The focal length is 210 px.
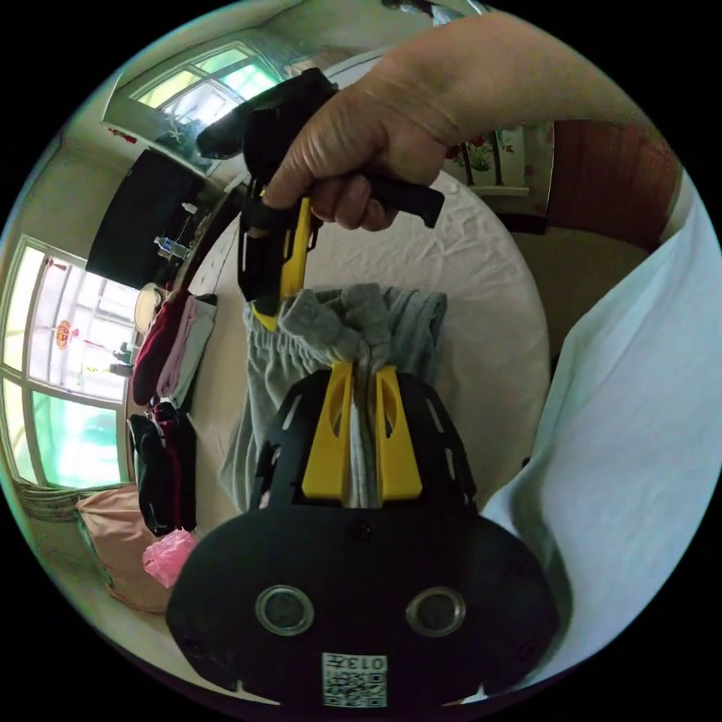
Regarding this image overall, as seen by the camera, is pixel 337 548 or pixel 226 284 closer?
pixel 337 548

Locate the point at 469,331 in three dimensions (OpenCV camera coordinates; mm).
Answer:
(142, -49, 261)

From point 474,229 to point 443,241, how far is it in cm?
5.9

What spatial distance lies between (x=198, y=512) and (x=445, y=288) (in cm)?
106.3

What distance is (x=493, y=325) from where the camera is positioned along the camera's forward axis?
0.248m

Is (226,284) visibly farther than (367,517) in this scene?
Yes

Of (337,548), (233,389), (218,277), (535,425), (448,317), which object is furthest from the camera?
(218,277)

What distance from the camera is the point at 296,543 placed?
42mm

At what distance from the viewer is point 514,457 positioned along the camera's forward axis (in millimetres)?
206

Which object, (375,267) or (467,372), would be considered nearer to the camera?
(467,372)

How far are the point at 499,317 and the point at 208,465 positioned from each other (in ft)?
2.693

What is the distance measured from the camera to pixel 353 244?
0.390m

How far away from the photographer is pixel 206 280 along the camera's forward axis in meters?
0.803

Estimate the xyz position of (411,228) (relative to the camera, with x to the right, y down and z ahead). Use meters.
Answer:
(0.087, -0.259, 0.337)

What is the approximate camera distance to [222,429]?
0.495m

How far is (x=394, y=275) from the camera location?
1.095 feet

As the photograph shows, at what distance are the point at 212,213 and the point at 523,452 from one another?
6.498 ft

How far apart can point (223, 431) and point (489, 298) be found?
66.7cm

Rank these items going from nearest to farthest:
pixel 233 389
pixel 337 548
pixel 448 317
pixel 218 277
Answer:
pixel 337 548
pixel 448 317
pixel 233 389
pixel 218 277

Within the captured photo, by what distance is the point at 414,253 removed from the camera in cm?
32.4

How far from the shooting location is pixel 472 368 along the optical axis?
25.2cm

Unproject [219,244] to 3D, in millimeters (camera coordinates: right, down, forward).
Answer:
(-761, -647, 847)

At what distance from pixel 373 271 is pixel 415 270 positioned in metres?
0.078
